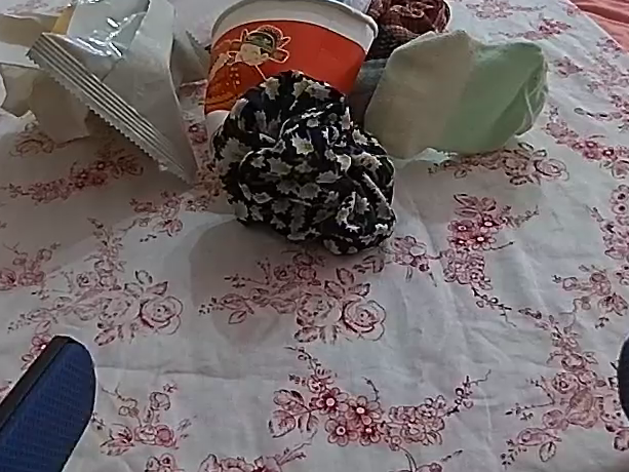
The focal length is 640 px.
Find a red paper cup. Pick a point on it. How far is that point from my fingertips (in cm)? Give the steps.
Where the fingertips would meet: at (357, 325), depth ≈ 13.1 cm
Red paper cup: at (267, 35), depth ≈ 31.3 cm
Forward = object depth − fingertip depth = 31.3 − 13.1 = 18.2 cm
Right of the fingertips ≈ -4.6 cm
Down from the fingertips ≈ -9.8 cm
Total distance = √(forward² + right² + down²) = √(18.2² + (-4.6)² + (-9.8)²) = 21.2 cm
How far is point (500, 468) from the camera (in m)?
0.18
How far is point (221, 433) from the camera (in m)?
0.19
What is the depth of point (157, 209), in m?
0.28
